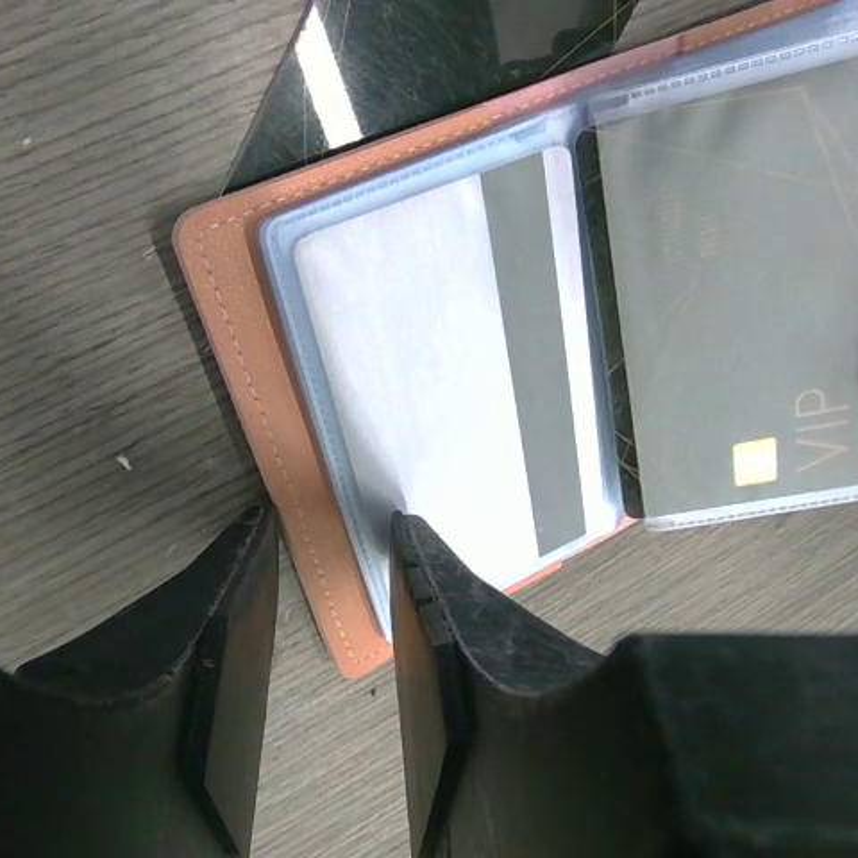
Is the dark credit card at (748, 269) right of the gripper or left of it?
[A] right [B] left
A
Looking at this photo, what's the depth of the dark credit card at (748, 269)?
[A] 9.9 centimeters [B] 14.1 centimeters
B
